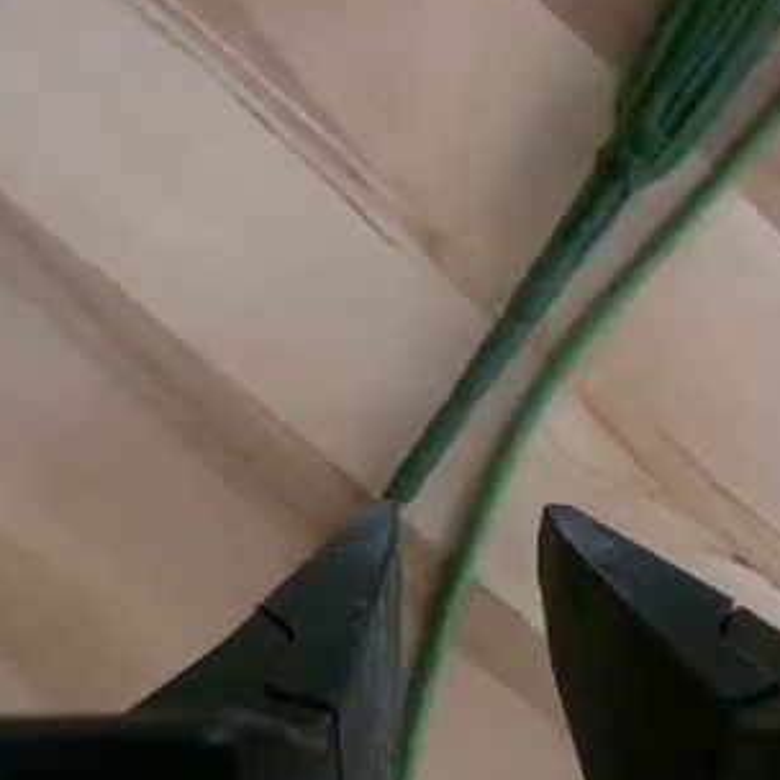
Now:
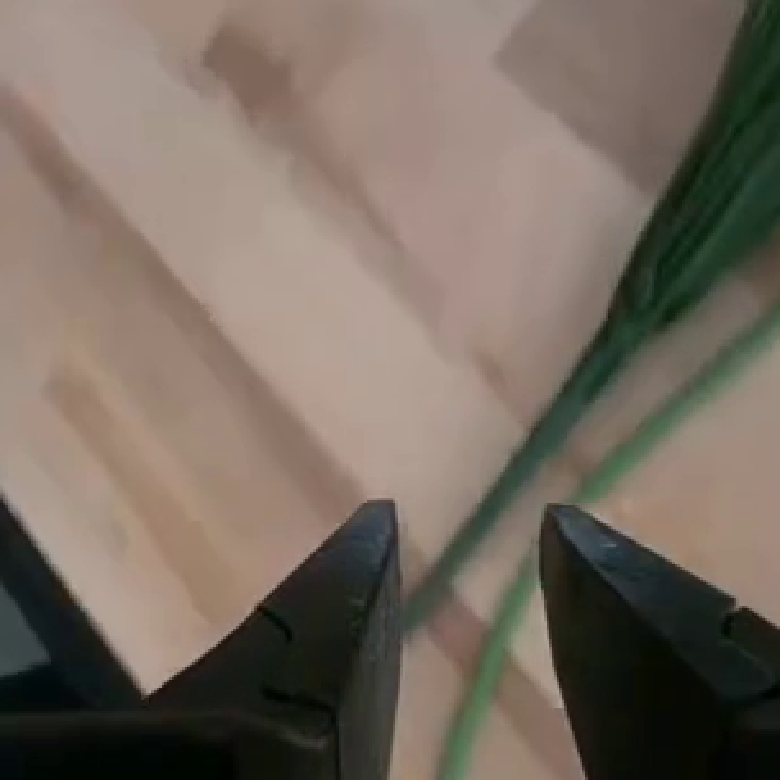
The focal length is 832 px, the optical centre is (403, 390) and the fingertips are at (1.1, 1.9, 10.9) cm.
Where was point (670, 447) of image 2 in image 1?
[626, 316]
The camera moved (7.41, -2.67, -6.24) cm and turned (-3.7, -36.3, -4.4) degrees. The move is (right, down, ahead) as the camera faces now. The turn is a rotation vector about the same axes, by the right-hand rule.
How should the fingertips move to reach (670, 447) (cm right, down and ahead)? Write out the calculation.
Same point in image 1: (626, 316)
Lens distortion: small
Corrected for the turn = (626, 316) rotated by (3.7, 36.3, 4.4) degrees = (1462, 259)
Disparity in x = 1462 - 670 = 792 px
Pixels from centre = 1462 - 403 = 1059 px
Depth = (focal length · move right - pixels from centre · move ahead) / disparity = (832 · 7.41 - 1059 · (-6.24)) / 792 = (6165.12 - (-6608.16)) / 792 = 12773.28 / 792 = 16.1 cm
Right of the camera = (x - centre x) · depth / focal length = (670 - 403) · 16.1 / 832 = 5.2 cm
Down from the camera = (y - centre y) · depth / focal length = (447 - 390) · 16.1 / 832 = 1.1 cm
From the fingertips = (right, down, depth) - fingertips = (5.2, 1.1, 16.1) - (1.1, 1.9, 10.9) = (4.1, -0.8, 5.2) cm
Between the fingers? no
